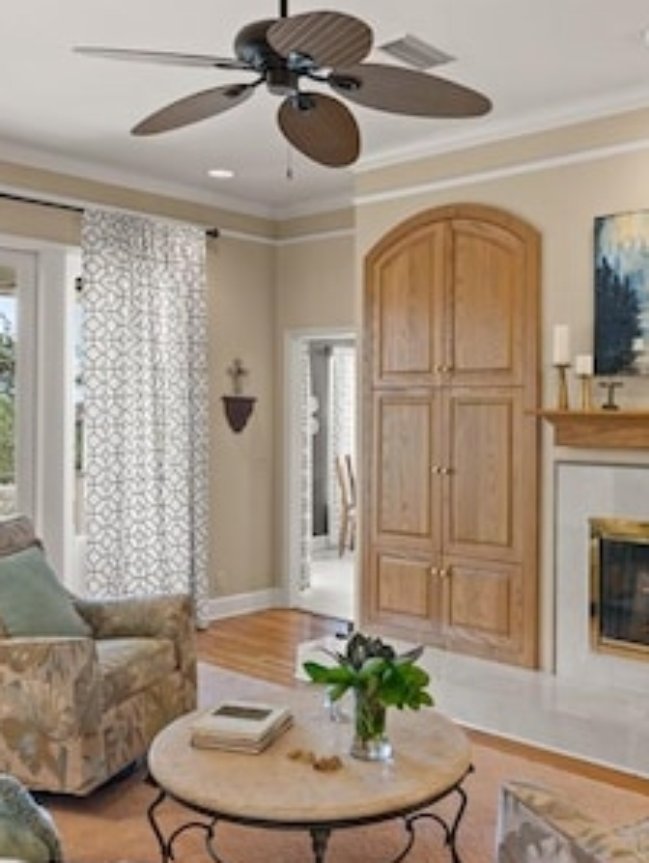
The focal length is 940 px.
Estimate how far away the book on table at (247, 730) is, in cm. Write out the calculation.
Opposite edges: (195, 720), (287, 729)
True size ≈ 26.4 cm
Apparent size = √((287 - 195)² + (729 - 720)²) = 92 px
Distance = focal length · true size / apparent size = 940 · 26.4 / 92 = 269.7 cm
